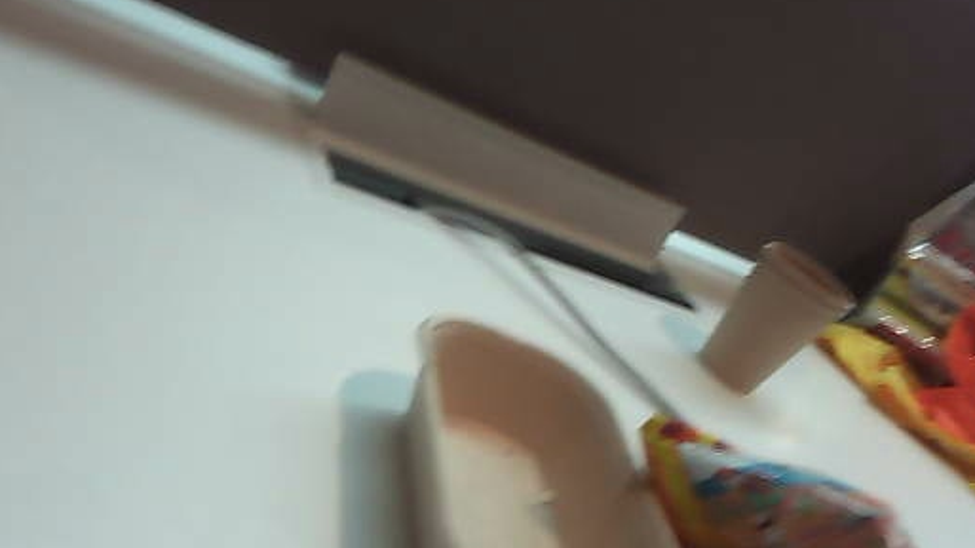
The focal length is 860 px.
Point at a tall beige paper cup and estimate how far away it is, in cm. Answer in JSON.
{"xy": [783, 305], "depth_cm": 64.3}
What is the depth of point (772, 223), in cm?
91.2
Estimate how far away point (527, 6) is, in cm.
67.7
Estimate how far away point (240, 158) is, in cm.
55.1
